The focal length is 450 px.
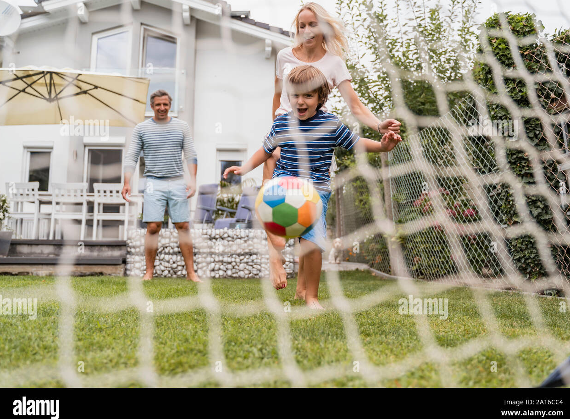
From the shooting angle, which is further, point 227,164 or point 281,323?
point 227,164

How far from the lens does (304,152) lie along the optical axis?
2160 millimetres

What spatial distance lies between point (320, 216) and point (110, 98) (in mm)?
4216

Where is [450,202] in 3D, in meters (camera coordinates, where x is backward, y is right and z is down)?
(-3.92, 1.44, -0.06)

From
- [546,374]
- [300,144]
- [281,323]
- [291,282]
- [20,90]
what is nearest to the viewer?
[546,374]

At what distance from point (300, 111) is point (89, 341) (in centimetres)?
132

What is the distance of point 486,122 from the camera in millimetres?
3347

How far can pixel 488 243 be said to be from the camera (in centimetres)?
359

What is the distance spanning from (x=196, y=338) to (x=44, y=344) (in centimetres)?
44

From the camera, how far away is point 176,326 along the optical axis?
1.63m

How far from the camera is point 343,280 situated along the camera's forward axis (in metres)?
4.74

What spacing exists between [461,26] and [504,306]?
9.99 ft

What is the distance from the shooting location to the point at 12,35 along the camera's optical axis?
607cm

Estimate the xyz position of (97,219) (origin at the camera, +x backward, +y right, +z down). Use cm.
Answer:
(-605, -251, 14)

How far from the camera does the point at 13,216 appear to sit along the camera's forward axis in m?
5.86

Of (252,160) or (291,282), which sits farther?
(291,282)

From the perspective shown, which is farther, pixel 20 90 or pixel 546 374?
pixel 20 90

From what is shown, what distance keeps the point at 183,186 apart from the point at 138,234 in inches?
55.2

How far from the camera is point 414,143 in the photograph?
4336mm

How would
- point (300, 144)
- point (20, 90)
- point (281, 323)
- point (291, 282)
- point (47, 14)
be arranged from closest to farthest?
point (281, 323)
point (300, 144)
point (291, 282)
point (20, 90)
point (47, 14)

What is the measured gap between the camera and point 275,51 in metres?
6.82

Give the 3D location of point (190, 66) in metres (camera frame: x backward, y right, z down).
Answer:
(-6.54, -1.37, -2.08)

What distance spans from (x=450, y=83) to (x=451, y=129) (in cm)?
96
